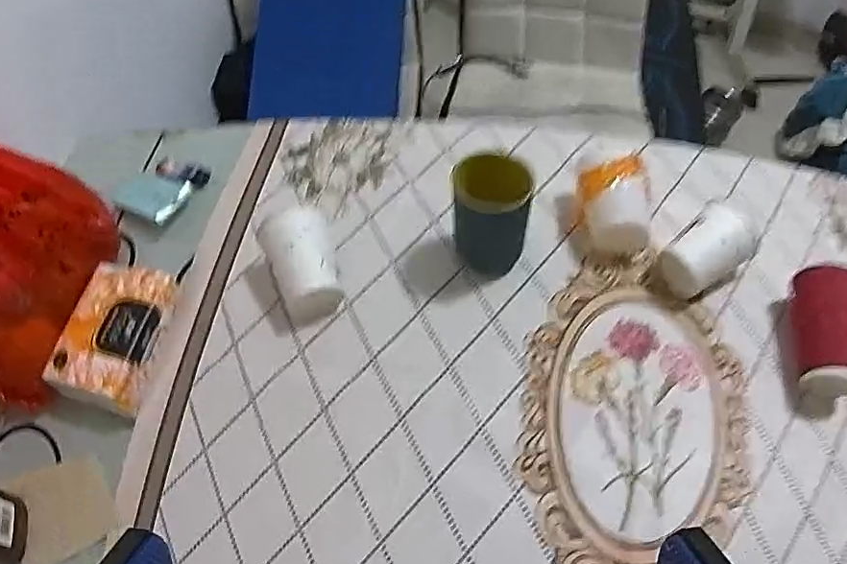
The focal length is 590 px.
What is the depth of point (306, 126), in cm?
67.5
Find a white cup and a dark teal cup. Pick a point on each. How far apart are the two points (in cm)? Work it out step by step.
White cup: at (297, 256), depth ≈ 51.0 cm
Dark teal cup: at (492, 210), depth ≈ 46.7 cm
Difference across the image ≈ 16.9 cm
Depth difference = 51.0 − 46.7 = 4.3 cm
Total distance = √(difference across the image² + depth difference²) = √(16.9² + 4.3²) = 17.4 cm
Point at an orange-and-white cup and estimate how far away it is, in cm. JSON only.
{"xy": [617, 201], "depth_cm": 51.2}
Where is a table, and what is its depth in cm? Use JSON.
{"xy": [409, 475], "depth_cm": 47.5}
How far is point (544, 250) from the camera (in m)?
0.566
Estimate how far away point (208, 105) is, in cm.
110.2
